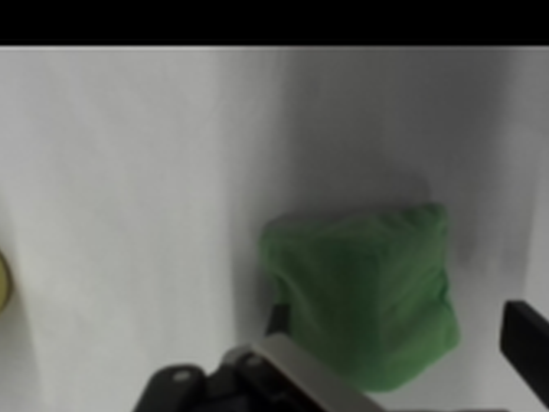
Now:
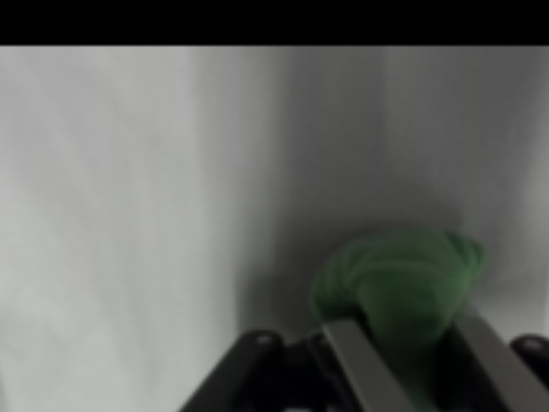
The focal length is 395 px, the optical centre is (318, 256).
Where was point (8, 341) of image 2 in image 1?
[42, 322]
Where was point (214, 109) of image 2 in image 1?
[216, 137]
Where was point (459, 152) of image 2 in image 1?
[412, 174]
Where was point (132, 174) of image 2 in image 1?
[150, 188]
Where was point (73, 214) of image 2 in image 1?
[101, 219]
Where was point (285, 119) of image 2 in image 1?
[273, 146]
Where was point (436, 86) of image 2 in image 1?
[393, 122]
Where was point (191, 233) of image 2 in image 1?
[196, 236]
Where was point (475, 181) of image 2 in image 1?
[425, 197]
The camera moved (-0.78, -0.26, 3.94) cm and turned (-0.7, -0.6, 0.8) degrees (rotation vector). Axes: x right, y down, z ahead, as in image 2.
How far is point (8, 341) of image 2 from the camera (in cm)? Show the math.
Same point in image 1: (42, 322)
Lens distortion: small
Without the rotation = (42, 322) rotated by (0.7, 0.6, -0.8) degrees = (50, 320)
Disparity in x = 50 - 8 = 42 px
Pixels from centre = 50 - 318 = -268 px
Depth = (focal length * move right - pixels from centre * move ahead) / disparity = (395 * (-0.78) - (-268) * 3.94) / 42 = (-308.1 - (-1055.92)) / 42 = 747.82 / 42 = 17.8 cm
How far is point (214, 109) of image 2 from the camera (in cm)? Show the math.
Same point in image 1: (216, 137)
Lens distortion: small
Without the rotation = (216, 137) rotated by (0.7, 0.6, -0.8) degrees = (218, 133)
Disparity in y = 133 - 109 = 24 px
Pixels from centre = 133 - 256 = -123 px
Depth = (focal length * move down - pixels from centre * move ahead) / disparity = (395 * (-0.26) - (-123) * 3.94) / 24 = (-102.7 - (-484.62)) / 24 = 381.92 / 24 = 15.9 cm
